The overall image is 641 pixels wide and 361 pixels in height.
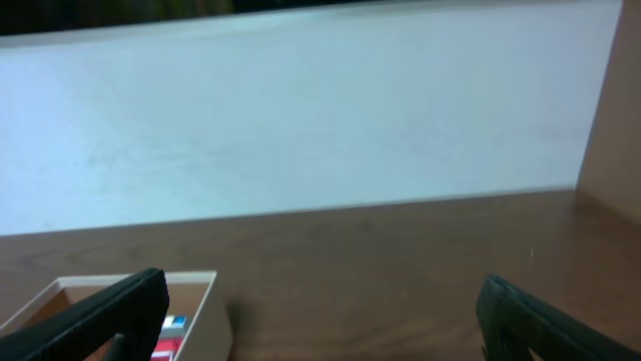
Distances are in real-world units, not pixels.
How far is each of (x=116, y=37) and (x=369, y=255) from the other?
0.55m

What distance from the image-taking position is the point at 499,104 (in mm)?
608

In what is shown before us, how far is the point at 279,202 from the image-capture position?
2.175 ft

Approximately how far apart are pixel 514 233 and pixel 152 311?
23.28 inches

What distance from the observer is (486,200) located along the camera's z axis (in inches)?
25.63

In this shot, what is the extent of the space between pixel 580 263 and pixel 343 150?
406mm

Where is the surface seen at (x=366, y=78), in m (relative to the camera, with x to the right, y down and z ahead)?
(0.086, -0.178, 0.577)

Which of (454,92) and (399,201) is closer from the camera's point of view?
(454,92)

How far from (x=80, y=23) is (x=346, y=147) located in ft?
1.90

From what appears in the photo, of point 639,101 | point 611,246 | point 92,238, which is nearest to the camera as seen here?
point 611,246

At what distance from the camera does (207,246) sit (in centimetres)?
57.8

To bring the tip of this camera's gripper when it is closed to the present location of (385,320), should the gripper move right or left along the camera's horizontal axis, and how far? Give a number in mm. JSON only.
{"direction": "right", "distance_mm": 83}

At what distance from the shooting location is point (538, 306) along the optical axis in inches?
2.81

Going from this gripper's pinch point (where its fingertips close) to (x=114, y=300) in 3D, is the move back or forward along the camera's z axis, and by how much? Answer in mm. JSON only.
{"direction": "back", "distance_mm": 22}

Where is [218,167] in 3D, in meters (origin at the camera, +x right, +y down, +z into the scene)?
(-0.191, -0.022, 0.629)

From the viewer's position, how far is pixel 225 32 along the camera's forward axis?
1.764 feet

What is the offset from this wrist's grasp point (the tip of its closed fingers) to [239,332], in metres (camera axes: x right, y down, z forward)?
(-0.095, 0.153, 0.302)

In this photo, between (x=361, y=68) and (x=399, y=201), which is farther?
(x=399, y=201)

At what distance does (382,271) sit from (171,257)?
13.88 inches

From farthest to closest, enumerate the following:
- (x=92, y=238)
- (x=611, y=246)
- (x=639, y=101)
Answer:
(x=92, y=238) → (x=639, y=101) → (x=611, y=246)

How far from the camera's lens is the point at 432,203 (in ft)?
2.16

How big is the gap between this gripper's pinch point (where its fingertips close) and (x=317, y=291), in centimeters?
37.8

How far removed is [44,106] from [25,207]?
223 millimetres

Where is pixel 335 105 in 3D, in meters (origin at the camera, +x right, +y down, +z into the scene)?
(0.032, -0.134, 0.593)

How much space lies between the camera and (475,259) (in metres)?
0.49

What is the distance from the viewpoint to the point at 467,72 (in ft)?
1.91
